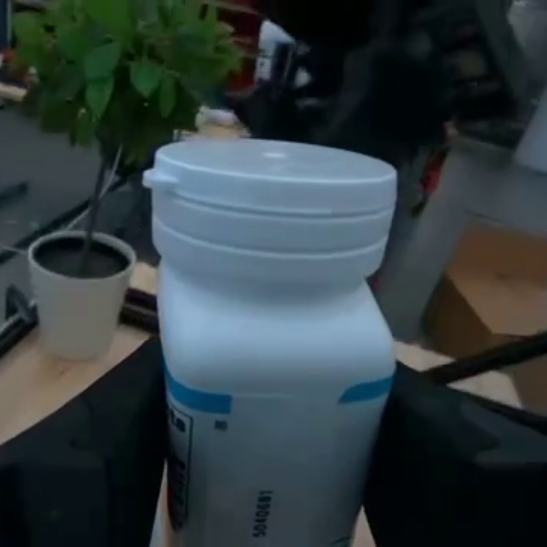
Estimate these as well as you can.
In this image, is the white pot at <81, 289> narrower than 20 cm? yes
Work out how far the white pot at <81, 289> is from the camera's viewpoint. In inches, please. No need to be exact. The depth is 23 in.
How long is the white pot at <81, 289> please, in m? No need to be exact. Roughly 0.17 m at its longest.
